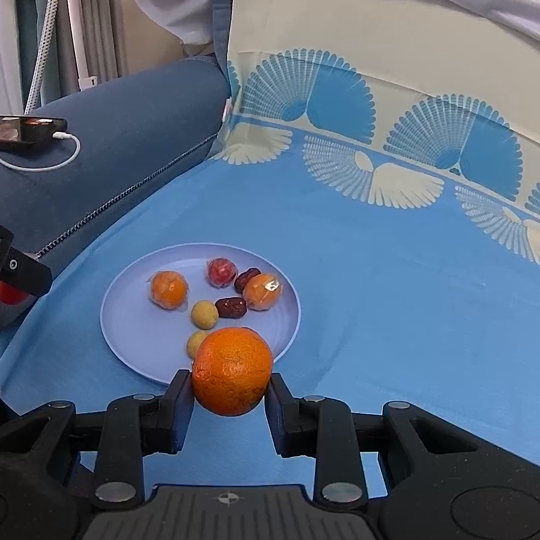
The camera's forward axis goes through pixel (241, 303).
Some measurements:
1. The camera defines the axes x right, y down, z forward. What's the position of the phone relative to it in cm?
(-27.0, -18.6, 36.5)
